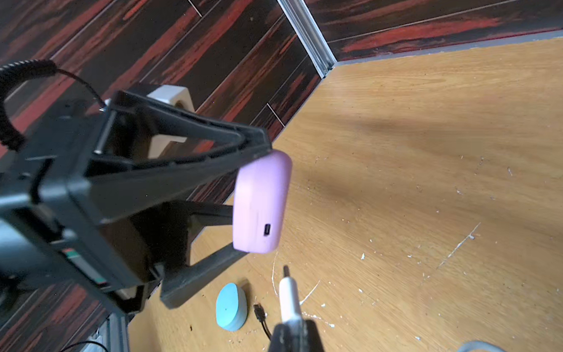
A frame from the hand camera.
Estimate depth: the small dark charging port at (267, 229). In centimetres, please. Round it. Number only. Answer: 14
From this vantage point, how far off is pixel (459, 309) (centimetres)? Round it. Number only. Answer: 25
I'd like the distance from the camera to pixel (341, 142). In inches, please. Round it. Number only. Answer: 20
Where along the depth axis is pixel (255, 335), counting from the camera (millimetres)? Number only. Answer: 360
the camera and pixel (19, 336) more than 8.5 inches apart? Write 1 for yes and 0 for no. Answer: 1
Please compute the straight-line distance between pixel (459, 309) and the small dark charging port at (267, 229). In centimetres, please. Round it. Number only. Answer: 21
